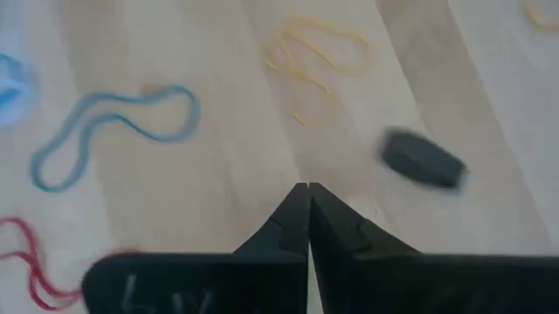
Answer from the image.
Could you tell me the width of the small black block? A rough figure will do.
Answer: 3 cm.
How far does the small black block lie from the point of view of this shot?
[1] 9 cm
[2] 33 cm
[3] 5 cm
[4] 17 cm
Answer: 4
